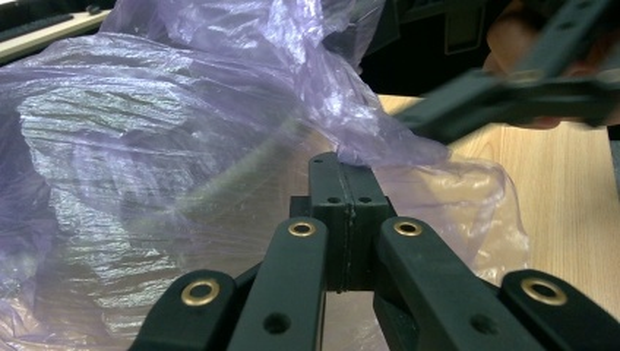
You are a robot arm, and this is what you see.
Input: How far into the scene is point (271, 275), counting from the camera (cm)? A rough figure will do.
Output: 6 cm
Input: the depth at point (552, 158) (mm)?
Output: 361 mm
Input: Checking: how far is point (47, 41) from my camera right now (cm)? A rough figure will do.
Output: 130 cm
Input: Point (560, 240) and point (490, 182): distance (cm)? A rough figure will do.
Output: 8 cm
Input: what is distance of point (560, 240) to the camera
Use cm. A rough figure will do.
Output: 28 cm
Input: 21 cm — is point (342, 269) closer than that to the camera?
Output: yep
